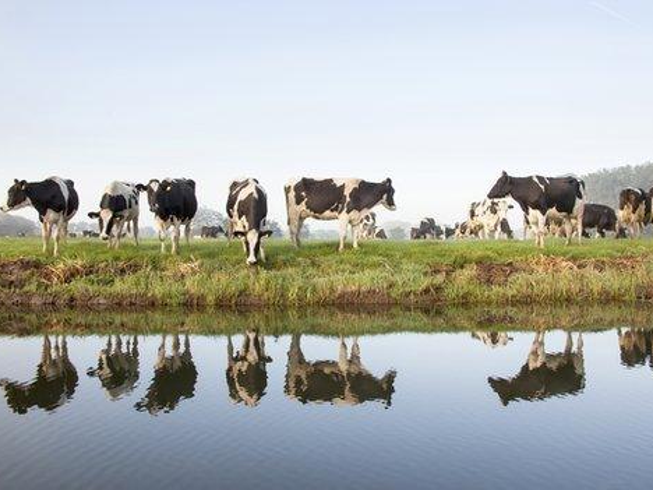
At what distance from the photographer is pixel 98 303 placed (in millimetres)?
21006

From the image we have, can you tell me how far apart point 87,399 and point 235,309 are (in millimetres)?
9931

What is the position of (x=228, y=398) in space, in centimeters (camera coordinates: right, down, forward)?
(-152, 238, 1067)

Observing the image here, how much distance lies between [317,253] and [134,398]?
1431 centimetres

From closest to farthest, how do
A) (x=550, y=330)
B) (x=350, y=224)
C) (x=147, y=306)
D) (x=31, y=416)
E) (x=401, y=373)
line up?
(x=31, y=416) → (x=401, y=373) → (x=550, y=330) → (x=147, y=306) → (x=350, y=224)

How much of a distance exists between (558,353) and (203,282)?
444 inches

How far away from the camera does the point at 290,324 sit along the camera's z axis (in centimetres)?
1763

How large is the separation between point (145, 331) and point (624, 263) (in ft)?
53.0

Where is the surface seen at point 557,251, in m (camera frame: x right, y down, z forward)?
(8.30, 0.25, 24.55)

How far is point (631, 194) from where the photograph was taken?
1322 inches

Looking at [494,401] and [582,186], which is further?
[582,186]

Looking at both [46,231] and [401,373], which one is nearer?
[401,373]

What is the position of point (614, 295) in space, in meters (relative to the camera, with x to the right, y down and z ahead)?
(9.15, 1.59, 21.65)

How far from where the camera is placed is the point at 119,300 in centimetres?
2107

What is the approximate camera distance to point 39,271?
22.0 metres

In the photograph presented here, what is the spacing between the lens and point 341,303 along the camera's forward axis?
2118cm

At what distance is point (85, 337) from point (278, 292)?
6.40m

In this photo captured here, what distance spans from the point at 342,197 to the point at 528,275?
7.33 m

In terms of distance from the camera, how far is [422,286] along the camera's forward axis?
2142 cm

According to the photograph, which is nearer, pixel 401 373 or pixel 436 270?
pixel 401 373

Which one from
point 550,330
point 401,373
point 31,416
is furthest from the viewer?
point 550,330

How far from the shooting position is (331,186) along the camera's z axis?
25485 millimetres

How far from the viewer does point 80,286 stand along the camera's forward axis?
2120 centimetres
